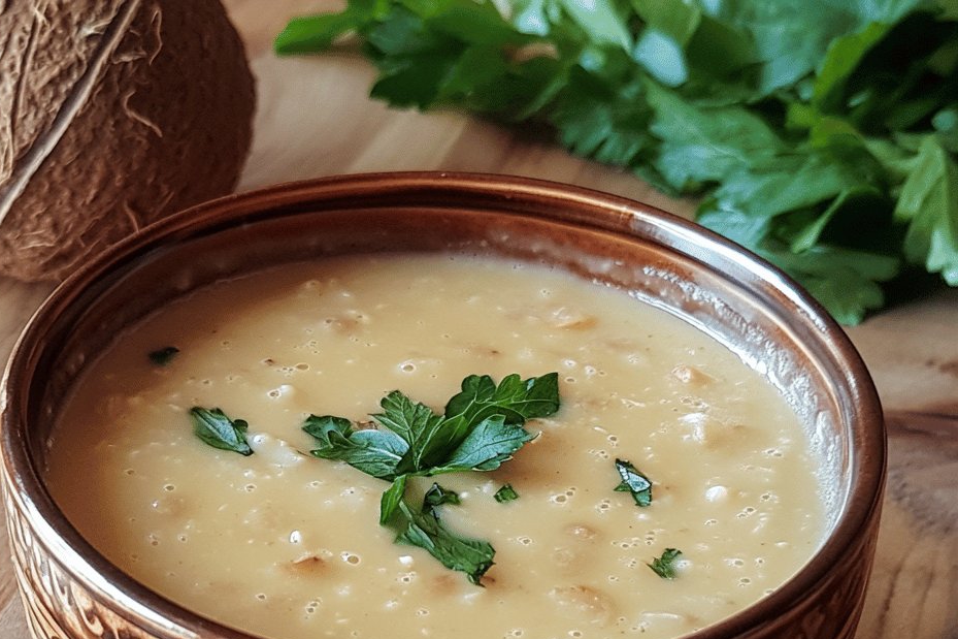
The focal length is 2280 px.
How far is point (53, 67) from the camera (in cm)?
50.4
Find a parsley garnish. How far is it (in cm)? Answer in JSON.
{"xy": [437, 452], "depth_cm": 39.7}
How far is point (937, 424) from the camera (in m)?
0.505
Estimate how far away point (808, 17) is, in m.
0.552
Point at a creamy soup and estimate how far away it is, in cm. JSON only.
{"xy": [523, 509], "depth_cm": 39.0}
